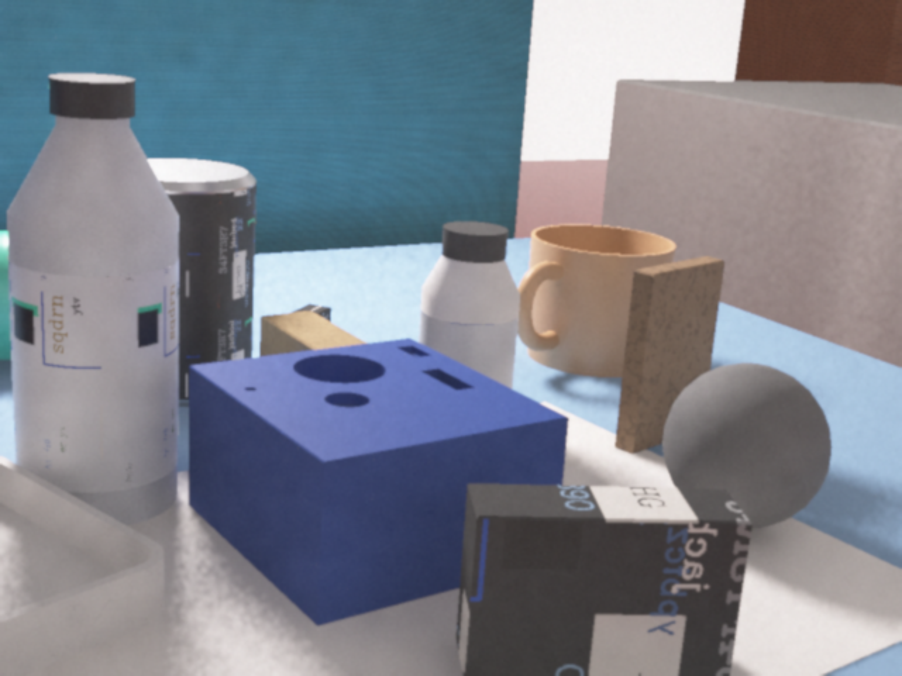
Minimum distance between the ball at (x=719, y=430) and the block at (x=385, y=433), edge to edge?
59 mm
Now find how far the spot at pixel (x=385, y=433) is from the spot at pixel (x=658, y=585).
105 mm
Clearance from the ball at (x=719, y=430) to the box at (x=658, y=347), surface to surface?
41 mm
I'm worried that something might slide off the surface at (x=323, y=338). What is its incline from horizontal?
0 degrees
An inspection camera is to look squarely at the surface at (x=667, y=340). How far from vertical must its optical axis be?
90 degrees
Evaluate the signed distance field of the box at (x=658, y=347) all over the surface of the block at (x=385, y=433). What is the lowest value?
101 mm
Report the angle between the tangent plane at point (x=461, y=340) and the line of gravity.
0 degrees
